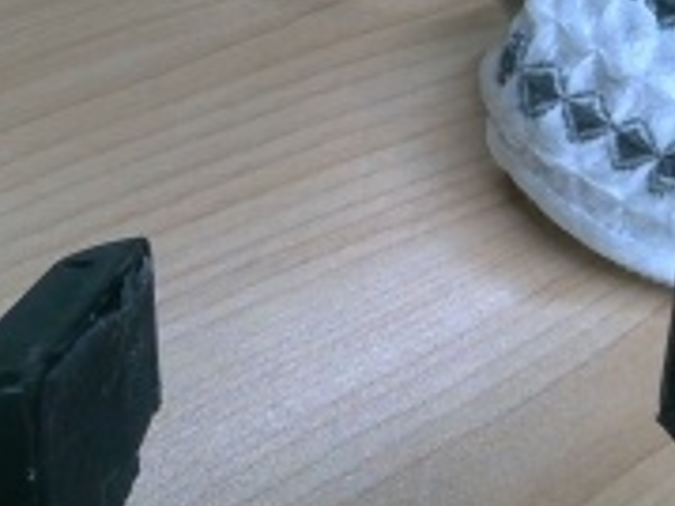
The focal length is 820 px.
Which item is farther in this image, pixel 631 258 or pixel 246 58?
pixel 246 58

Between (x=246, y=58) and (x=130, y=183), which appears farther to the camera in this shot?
(x=246, y=58)

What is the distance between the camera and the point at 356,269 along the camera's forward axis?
0.16 meters

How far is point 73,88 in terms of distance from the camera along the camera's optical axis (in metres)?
0.18

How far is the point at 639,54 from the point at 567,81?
0.056 feet

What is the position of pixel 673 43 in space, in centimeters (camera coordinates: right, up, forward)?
(7.0, 4.3, 17.0)

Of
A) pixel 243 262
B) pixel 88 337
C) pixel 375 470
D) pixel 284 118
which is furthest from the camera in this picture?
pixel 284 118

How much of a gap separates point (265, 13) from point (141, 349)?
0.452 feet

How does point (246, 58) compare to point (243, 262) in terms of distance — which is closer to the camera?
point (243, 262)

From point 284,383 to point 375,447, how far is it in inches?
0.76

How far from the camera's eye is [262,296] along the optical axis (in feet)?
0.51

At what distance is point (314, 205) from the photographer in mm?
171

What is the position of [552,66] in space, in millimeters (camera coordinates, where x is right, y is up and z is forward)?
(42, 37, 162)

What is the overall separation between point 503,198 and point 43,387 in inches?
5.06

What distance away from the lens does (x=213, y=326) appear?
0.490 ft

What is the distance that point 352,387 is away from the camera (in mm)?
145

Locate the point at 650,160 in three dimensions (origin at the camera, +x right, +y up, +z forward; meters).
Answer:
(0.062, 0.018, 0.162)

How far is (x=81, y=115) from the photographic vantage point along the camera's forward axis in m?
0.18

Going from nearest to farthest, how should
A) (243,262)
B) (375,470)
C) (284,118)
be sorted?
(375,470), (243,262), (284,118)

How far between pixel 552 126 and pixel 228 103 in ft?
0.24

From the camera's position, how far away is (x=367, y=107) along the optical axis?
0.19m

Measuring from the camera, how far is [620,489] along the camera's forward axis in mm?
139

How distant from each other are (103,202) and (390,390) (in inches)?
2.71
